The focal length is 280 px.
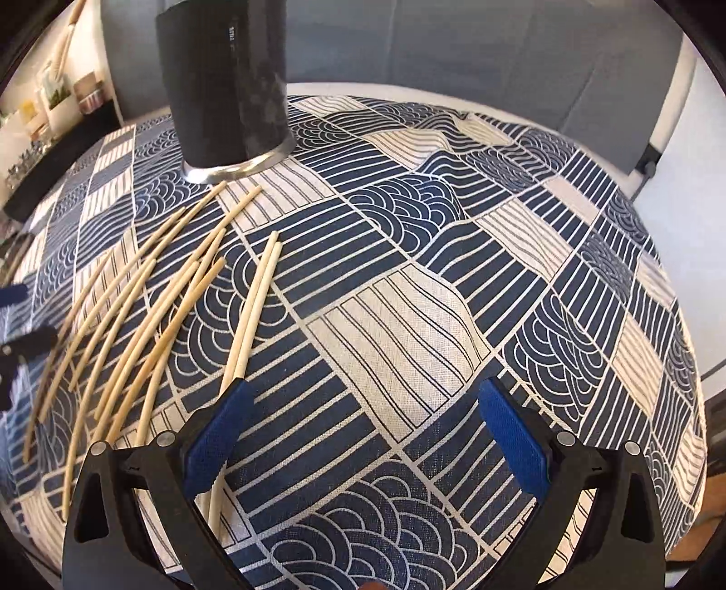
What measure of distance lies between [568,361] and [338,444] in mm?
140

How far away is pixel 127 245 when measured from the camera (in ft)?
0.50

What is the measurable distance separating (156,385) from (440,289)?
0.525 feet

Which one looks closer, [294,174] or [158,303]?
[158,303]

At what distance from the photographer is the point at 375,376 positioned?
4.86 inches

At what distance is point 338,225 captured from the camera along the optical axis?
0.565ft

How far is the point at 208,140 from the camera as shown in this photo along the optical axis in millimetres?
167

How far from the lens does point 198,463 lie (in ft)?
0.20

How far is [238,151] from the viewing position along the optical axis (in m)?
0.18

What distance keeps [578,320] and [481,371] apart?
0.314ft

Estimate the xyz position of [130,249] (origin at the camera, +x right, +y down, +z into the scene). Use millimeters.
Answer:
(-172, -39, 151)

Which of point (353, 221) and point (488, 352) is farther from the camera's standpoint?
point (353, 221)

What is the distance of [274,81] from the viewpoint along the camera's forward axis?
0.521ft

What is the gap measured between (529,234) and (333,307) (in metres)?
0.16

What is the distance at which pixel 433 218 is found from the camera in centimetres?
17.7

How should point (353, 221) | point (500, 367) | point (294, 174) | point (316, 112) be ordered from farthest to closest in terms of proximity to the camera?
point (316, 112) → point (294, 174) → point (353, 221) → point (500, 367)

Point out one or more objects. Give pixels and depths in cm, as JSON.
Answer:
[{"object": "chopsticks", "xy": [124, 308], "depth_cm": 12.5}, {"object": "black holder", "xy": [227, 82], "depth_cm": 13.1}]

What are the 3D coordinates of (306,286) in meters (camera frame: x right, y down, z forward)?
(-0.030, -0.009, 0.146)
